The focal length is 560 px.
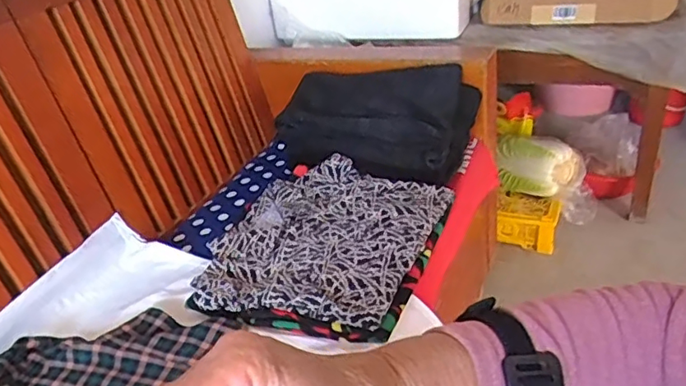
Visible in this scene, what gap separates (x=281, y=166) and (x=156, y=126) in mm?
258

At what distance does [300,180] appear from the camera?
1.024 metres

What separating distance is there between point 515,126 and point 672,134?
1.787ft

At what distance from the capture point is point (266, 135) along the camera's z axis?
4.197ft

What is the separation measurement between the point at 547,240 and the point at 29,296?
1.114m

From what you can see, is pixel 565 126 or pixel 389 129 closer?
pixel 389 129

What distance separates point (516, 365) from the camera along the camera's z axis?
11.88 inches

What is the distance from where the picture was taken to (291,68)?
1.209 metres

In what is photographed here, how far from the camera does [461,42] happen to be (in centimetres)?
138.1

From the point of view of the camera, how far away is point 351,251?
0.809 metres

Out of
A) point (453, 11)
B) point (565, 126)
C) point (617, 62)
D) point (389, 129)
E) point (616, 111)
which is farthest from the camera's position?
point (565, 126)

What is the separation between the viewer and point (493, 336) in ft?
1.014

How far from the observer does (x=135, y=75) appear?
39.00 inches

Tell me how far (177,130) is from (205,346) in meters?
0.484

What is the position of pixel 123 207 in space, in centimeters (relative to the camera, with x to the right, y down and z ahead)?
(-36.8, 2.4, 94.8)

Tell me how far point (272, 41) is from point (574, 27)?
77.9cm

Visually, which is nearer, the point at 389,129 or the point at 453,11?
the point at 389,129

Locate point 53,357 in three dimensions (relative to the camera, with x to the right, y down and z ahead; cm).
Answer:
(-38.5, 21.9, 75.0)

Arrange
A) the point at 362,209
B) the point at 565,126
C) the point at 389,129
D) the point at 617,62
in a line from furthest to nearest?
1. the point at 565,126
2. the point at 617,62
3. the point at 389,129
4. the point at 362,209

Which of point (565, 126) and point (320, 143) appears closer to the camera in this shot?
point (320, 143)

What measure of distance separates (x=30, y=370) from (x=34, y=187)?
0.834 ft

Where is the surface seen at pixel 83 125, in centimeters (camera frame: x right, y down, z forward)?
(-40.9, -10.7, 88.8)

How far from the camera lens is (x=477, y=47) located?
1.362 metres
